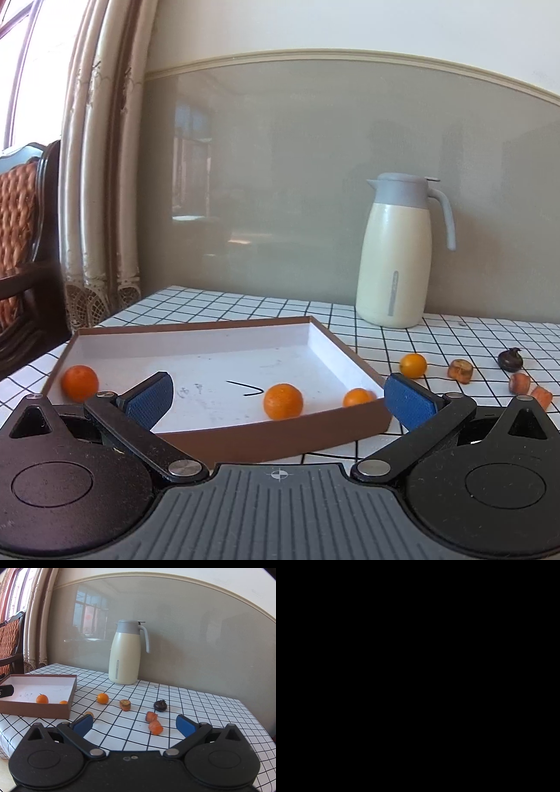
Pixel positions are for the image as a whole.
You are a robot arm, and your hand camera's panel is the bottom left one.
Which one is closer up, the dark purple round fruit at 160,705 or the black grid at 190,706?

That would be the dark purple round fruit.

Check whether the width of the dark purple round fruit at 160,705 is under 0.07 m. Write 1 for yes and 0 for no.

1

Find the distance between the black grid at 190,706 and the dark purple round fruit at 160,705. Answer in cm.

Roughly 14.4 cm in a straight line.

